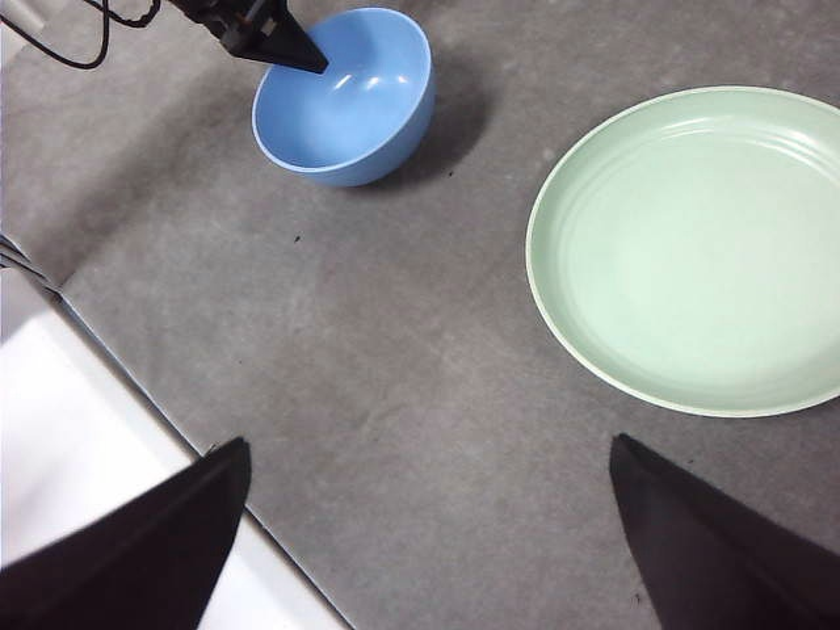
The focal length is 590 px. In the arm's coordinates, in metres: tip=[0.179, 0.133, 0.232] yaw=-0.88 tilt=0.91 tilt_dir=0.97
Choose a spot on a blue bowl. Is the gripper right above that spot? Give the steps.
Blue bowl: at (343, 125)
Where the gripper would land: (565, 561)
Gap right in the image ≈ -0.135 m
Gap up in the image ≈ 0.313 m
Image right, in the arm's axes = (cos(yaw), sin(yaw)) = (cos(-0.88), sin(-0.88)) = (0.637, -0.771)
Image up, in the arm's axes = (-sin(yaw), cos(yaw)) = (0.771, 0.637)
Move = gap right × image right + gap up × image up = -0.135 × (0.637, -0.771) + 0.313 × (0.771, 0.637) = (0.155, 0.303) m
New position = tip + move = (0.179, 0.133) + (0.155, 0.303) = (0.334, 0.436) m
Distance to move = √(0.155² + 0.303²) = 0.340 m
Lined up (within 0.02 m)? 0.340 ≥ 0.02, so no
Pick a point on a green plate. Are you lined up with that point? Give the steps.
Green plate: at (684, 246)
Where the gripper would land: (565, 561)
Gap right in the image ≈ 0.085 m
Gap up in the image ≈ 0.166 m
Image right, in the arm's axes = (cos(yaw), sin(yaw)) = (cos(-0.88), sin(-0.88)) = (0.637, -0.771)
Image up, in the arm's axes = (-sin(yaw), cos(yaw)) = (0.771, 0.637)
Move = gap right × image right + gap up × image up = 0.085 × (0.637, -0.771) + 0.166 × (0.771, 0.637) = (0.182, 0.040) m
New position = tip + move = (0.179, 0.133) + (0.182, 0.040) = (0.361, 0.173) m
Distance to move = √(0.182² + 0.040²) = 0.186 m
Lined up (within 0.02 m)? 0.186 ≥ 0.02, so no
